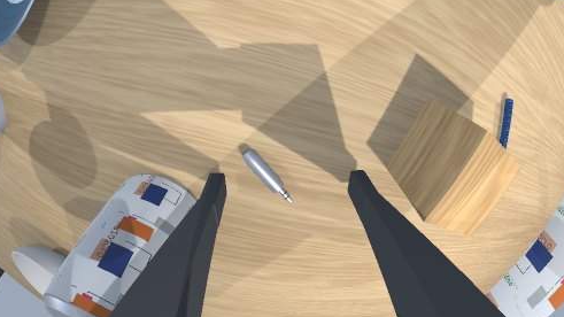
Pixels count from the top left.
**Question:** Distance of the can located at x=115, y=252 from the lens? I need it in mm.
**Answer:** Roughly 89 mm.

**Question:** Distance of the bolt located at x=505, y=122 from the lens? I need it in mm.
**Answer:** Roughly 131 mm.

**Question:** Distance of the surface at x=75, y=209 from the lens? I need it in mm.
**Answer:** Roughly 171 mm.

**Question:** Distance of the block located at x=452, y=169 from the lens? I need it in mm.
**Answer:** Roughly 98 mm.

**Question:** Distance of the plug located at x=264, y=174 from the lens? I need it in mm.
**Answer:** Roughly 142 mm.

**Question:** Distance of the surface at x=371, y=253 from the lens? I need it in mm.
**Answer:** Roughly 197 mm.

